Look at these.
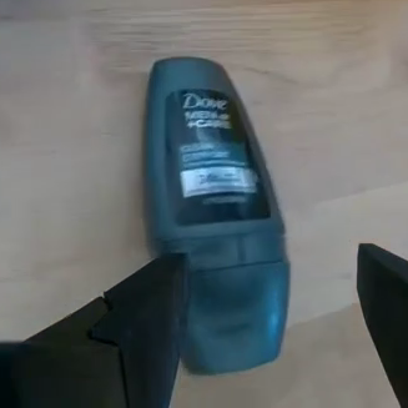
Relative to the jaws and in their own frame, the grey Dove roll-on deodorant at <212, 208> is 1.7 centimeters left, 0.6 centimeters up and 2.0 centimeters forward.
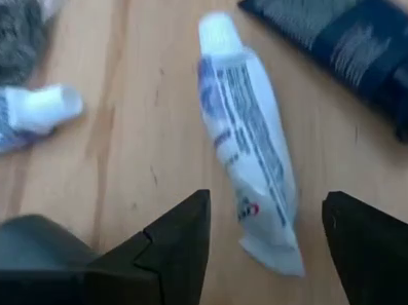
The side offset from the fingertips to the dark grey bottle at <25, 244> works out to 7.7 centimeters left.
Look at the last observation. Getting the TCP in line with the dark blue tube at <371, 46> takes 3.1 centimeters right and 4.9 centimeters up.
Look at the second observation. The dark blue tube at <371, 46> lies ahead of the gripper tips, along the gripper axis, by 0.8 centimeters.
